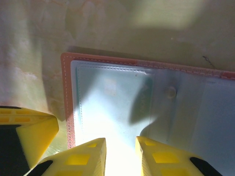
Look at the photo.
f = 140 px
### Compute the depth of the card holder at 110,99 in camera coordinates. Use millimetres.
roughly 97 mm

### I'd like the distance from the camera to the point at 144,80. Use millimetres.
roughly 83 mm

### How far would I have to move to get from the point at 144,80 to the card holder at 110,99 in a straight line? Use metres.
roughly 0.028 m

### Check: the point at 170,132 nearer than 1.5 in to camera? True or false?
false

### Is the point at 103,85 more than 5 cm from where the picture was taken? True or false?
true

